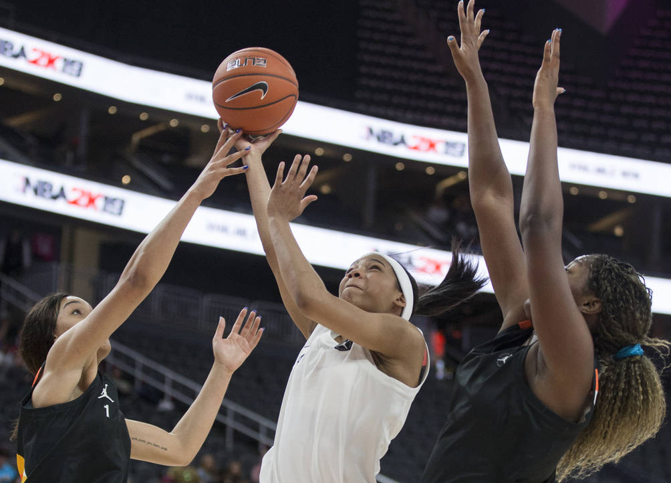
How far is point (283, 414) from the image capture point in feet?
10.1

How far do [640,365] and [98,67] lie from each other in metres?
17.2

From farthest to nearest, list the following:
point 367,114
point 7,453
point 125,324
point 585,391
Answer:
point 367,114 → point 125,324 → point 7,453 → point 585,391

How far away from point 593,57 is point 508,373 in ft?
73.8

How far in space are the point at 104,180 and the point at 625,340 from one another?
15.9 m

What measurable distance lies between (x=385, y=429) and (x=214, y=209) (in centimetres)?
1548

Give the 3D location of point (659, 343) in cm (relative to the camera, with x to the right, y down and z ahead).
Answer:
(100, 31, 257)

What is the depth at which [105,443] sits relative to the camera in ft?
9.93

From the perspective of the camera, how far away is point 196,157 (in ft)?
72.1

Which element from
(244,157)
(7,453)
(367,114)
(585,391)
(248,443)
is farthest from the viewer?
(367,114)

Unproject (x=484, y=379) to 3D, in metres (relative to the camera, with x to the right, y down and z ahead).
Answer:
(0.44, 0.41, 2.46)

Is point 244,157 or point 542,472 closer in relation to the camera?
point 542,472

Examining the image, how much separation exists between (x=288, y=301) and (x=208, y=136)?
18.0 m

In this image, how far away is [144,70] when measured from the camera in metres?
18.6

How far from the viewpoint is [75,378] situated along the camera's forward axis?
300 cm

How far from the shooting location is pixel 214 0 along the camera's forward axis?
22.6 meters

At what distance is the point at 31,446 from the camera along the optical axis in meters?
3.01

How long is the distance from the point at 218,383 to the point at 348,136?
1648cm

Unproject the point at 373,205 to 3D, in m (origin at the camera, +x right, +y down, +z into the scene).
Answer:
(0.96, -0.91, 21.31)

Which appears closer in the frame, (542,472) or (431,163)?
(542,472)

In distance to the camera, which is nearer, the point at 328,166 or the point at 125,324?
the point at 125,324

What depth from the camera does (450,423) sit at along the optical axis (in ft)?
8.14

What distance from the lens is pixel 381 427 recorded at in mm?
2978
